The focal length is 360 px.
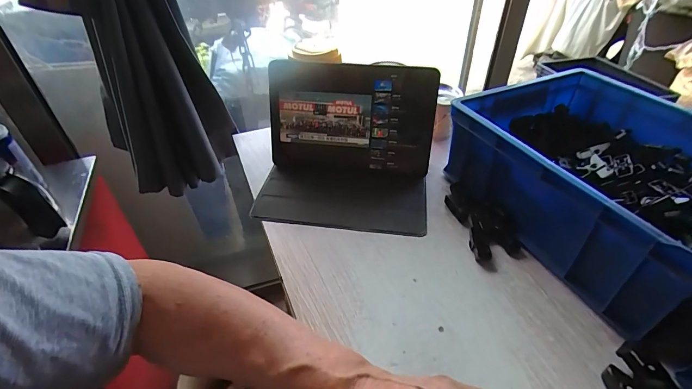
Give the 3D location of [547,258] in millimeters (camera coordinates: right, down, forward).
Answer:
(244, 77, 431)

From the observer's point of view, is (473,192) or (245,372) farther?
(473,192)

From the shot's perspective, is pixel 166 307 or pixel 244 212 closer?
pixel 166 307

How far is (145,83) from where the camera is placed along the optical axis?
549mm

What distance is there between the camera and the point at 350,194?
0.574 m

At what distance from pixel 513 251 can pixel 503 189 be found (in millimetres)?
80

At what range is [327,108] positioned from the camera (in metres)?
0.550

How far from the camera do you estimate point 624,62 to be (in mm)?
2268

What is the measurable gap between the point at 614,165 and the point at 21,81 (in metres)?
0.938

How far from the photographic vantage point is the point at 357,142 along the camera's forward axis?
570mm

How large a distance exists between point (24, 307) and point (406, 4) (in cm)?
86.5

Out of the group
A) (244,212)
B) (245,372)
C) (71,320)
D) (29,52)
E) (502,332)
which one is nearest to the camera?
(71,320)

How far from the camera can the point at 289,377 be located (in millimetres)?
291

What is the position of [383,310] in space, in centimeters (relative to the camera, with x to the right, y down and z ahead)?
(4.2, 12.9, 39.7)

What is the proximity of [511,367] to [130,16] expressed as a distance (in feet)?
2.100

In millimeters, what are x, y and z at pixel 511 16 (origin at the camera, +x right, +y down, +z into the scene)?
(434, -467, 936)

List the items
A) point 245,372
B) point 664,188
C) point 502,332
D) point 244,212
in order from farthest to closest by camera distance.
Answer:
point 244,212 > point 664,188 > point 502,332 > point 245,372

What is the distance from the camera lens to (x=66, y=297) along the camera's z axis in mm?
258

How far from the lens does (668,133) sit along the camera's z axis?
483mm

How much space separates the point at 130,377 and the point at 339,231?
0.517 m

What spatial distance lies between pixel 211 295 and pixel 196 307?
0.016 m

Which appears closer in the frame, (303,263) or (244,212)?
(303,263)

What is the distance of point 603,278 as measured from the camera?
1.218 feet
